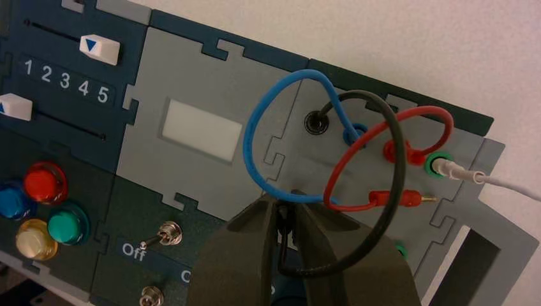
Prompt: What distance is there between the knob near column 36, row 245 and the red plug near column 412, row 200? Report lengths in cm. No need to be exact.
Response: Close to 25 cm.

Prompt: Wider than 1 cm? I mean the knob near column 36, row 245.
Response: yes

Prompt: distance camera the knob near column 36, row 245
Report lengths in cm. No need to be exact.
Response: 19 cm or so.

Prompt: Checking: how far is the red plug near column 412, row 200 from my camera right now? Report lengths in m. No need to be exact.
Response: Close to 0.14 m.

